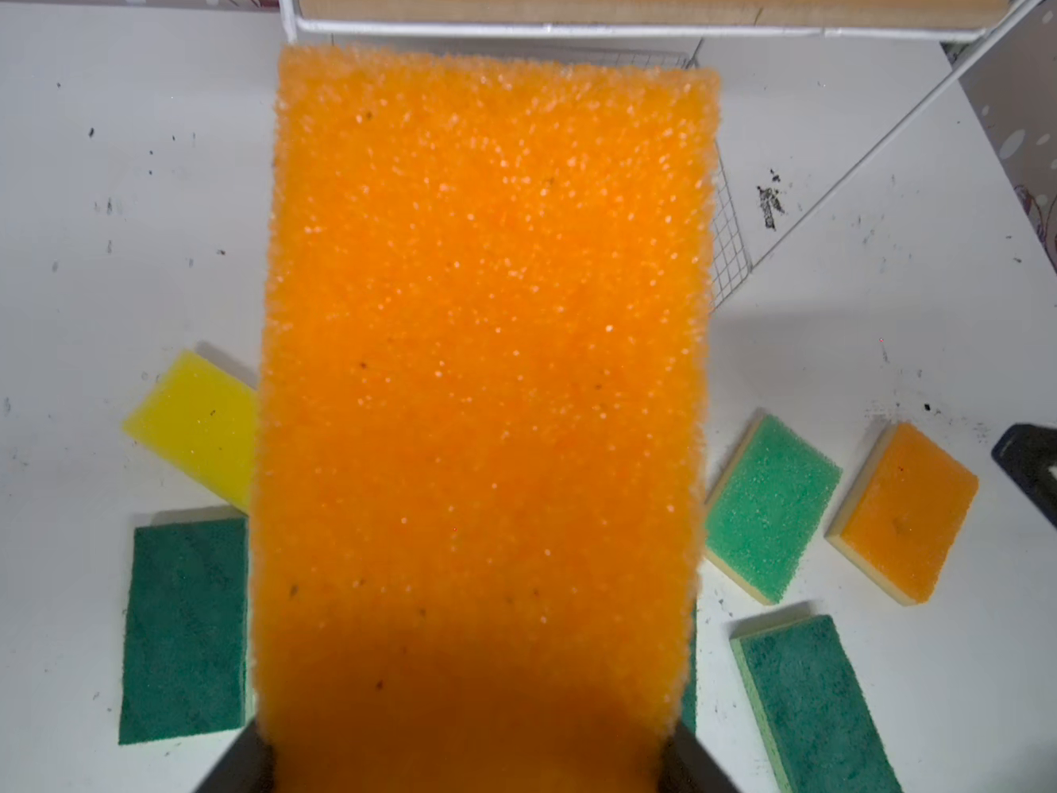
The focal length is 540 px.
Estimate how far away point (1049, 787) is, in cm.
36.8
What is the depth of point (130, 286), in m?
0.415
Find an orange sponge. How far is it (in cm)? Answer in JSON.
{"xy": [905, 505], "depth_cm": 40.3}
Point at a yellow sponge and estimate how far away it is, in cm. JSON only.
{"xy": [196, 416], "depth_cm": 36.4}
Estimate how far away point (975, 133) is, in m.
0.579
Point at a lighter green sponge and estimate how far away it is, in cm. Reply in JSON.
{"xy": [773, 489], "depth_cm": 39.6}
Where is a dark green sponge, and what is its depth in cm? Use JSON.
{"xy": [831, 767], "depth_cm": 33.8}
